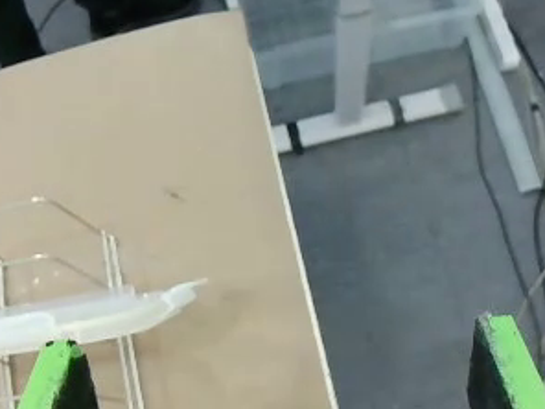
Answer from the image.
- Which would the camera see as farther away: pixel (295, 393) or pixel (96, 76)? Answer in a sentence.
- Pixel (96, 76) lies farther out.
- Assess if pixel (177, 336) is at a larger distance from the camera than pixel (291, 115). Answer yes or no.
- No
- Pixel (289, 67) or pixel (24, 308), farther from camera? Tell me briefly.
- Pixel (289, 67), by depth.
